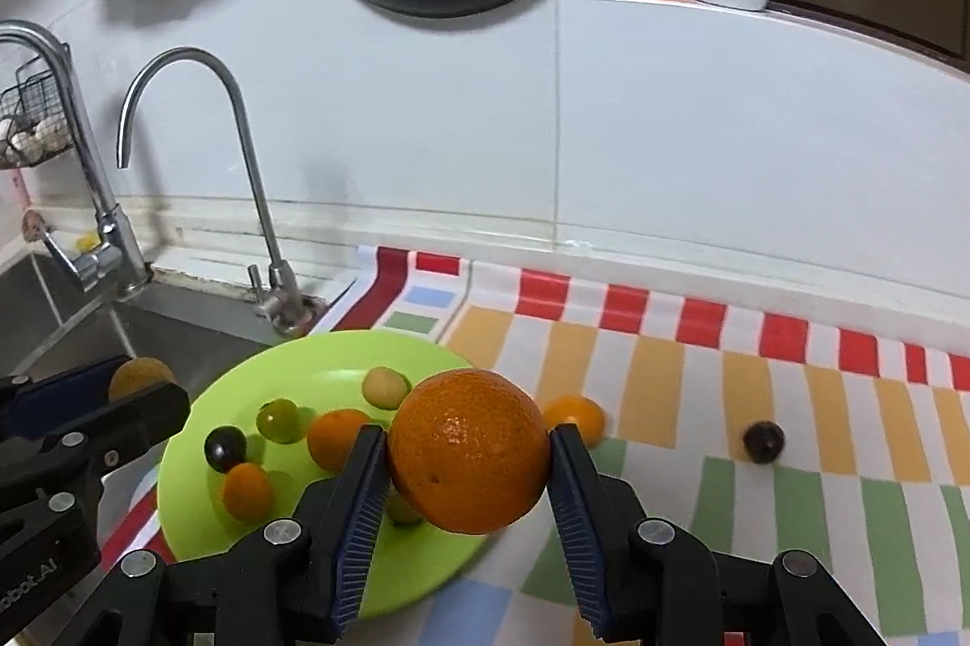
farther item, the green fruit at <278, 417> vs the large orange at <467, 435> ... The green fruit.
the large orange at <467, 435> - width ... 1.5 inches.
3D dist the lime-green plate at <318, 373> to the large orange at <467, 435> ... 10.3 inches.
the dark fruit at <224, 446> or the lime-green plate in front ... The dark fruit.
